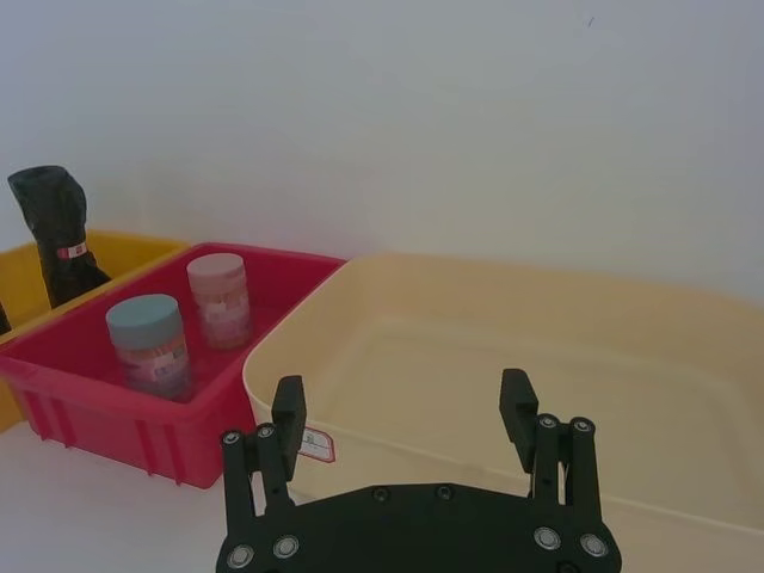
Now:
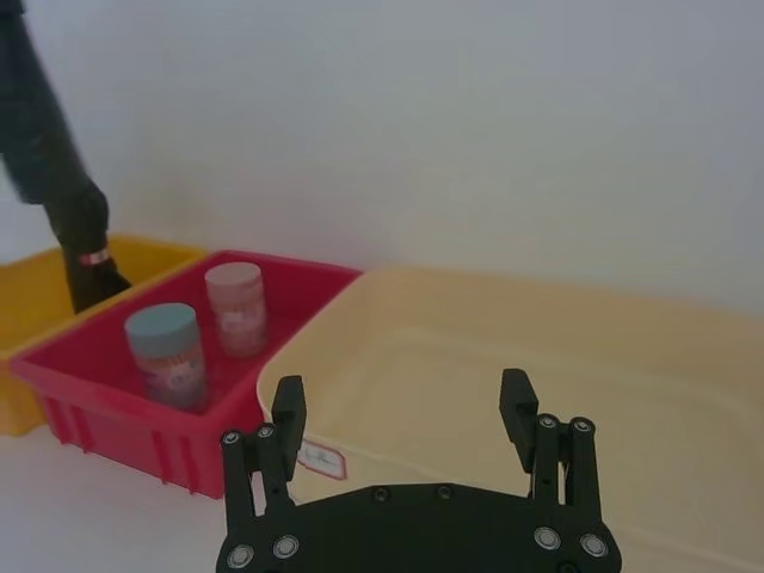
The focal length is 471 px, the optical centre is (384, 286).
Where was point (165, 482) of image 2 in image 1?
[150, 474]
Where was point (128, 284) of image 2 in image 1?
[107, 278]
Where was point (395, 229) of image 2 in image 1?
[379, 217]
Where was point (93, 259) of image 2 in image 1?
[71, 253]
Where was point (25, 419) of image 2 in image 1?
[4, 416]
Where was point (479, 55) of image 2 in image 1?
[459, 39]
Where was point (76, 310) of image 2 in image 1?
[54, 305]
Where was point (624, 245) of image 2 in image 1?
[605, 227]
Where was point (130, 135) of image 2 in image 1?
[106, 126]
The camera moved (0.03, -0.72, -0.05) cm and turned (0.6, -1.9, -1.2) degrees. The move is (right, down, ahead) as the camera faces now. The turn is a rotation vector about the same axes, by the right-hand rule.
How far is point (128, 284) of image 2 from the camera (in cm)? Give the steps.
In image 1: (107, 278)
Lens distortion: small
With the camera's turn undone = (107, 278) rotated by (-0.6, 1.9, 1.2) degrees = (128, 278)
Shift in y = 278 − 284 = -6 px, too small to triangulate
Depth ≈ 48.1 cm
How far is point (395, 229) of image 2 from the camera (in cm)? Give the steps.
In image 1: (379, 217)
Lens distortion: small
With the camera's turn undone = (379, 217) rotated by (-0.6, 1.9, 1.2) degrees = (396, 222)
Shift in y = 222 − 229 = -7 px, too small to triangulate
Depth ≈ 46.2 cm
